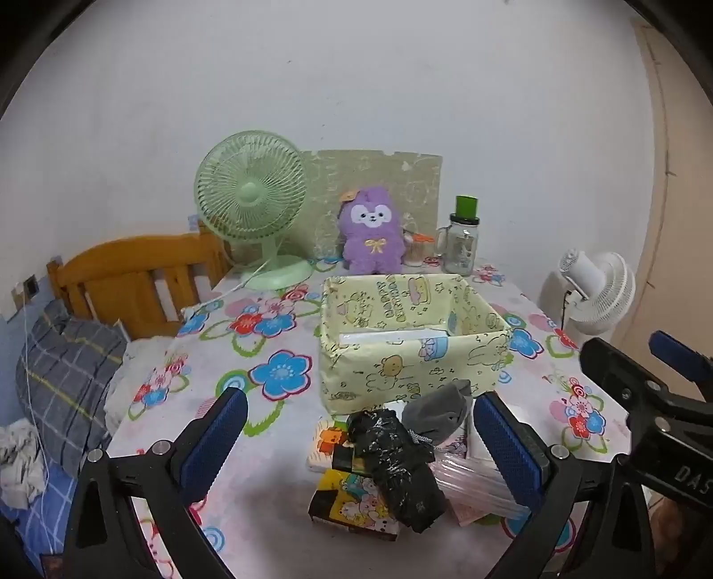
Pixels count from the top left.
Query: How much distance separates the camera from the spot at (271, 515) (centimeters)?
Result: 18.1cm
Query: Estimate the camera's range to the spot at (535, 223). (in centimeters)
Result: 69.6cm
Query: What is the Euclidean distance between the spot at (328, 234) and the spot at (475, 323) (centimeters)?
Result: 48.4cm
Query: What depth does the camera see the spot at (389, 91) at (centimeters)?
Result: 50.8cm
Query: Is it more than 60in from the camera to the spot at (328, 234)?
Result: No
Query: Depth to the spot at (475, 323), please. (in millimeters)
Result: 320mm
